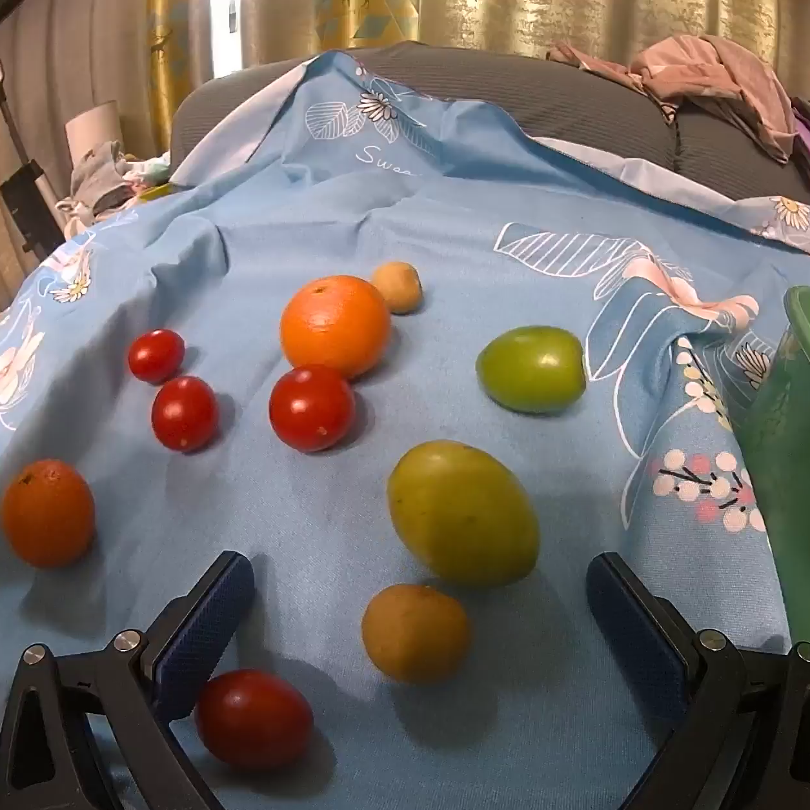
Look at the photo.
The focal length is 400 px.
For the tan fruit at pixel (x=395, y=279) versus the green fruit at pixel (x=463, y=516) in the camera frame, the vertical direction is up.
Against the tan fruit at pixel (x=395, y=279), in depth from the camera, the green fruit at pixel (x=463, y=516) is closer.
